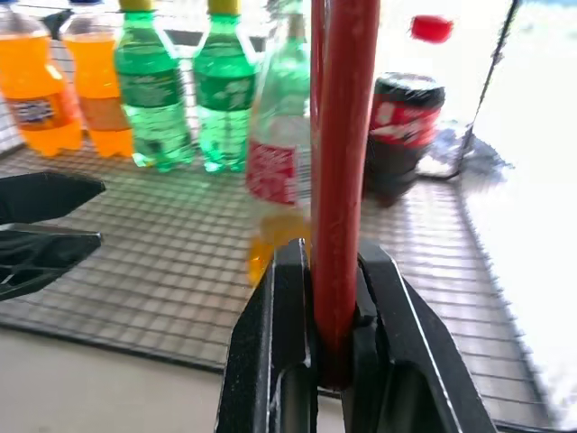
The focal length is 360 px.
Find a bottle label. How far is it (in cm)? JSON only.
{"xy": [219, 94], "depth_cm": 32.5}
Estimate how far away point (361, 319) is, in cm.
6.2
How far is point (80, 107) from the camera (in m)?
0.37
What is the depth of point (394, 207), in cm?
34.3
